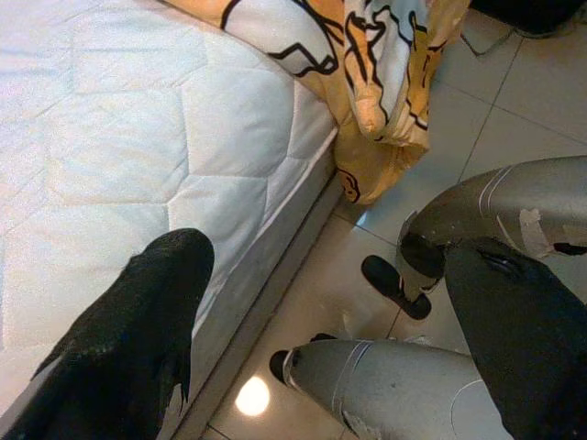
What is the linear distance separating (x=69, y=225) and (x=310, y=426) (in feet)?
2.200

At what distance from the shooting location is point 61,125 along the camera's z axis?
1.041ft

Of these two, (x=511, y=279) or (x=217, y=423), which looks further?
(x=217, y=423)

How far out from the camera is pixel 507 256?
0.268 feet

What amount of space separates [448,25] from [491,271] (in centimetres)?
69.5

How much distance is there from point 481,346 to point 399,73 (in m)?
0.390

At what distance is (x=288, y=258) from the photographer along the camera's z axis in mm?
642

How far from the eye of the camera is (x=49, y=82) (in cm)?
33.2

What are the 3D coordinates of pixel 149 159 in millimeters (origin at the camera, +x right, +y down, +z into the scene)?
(-128, -56, 321)

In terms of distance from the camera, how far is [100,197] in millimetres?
303

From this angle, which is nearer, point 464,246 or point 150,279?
point 150,279

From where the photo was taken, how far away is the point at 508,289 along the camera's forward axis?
2.97 inches

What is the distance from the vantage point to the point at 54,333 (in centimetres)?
27.3

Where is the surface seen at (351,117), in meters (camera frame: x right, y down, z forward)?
(0.061, -0.121, 0.428)

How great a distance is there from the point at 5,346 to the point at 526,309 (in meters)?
0.325

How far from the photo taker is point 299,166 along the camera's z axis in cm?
42.0

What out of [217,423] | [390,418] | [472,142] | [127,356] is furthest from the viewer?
[472,142]

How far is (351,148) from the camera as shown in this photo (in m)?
0.497

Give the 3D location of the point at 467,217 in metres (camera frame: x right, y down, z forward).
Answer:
(0.193, -0.007, 0.426)

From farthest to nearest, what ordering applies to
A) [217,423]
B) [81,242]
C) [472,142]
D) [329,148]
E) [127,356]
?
[472,142]
[217,423]
[329,148]
[81,242]
[127,356]

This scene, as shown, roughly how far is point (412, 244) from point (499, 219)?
20.9 cm

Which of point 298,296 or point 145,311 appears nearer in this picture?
point 145,311

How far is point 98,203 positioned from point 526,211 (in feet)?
1.234
